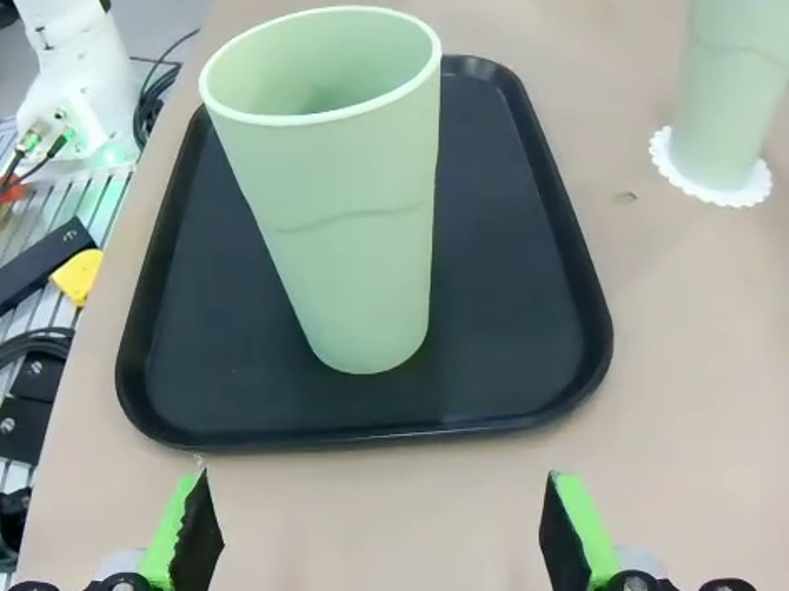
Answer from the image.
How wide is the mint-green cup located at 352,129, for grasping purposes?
~7.2cm.
